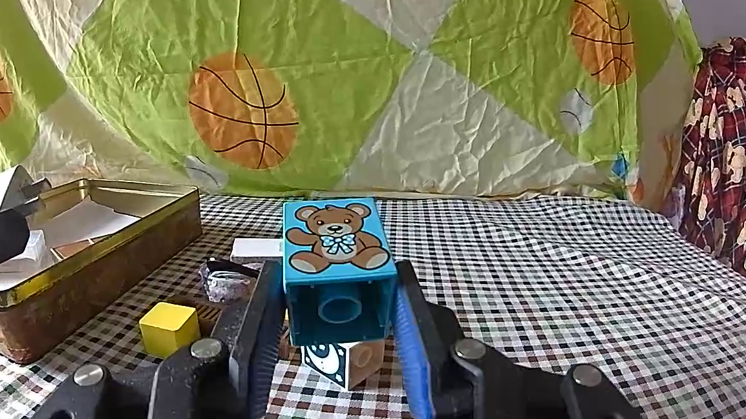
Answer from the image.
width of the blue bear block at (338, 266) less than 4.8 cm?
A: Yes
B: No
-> A
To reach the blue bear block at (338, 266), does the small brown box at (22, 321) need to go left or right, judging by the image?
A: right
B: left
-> A
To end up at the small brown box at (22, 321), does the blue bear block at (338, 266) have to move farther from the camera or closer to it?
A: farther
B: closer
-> A
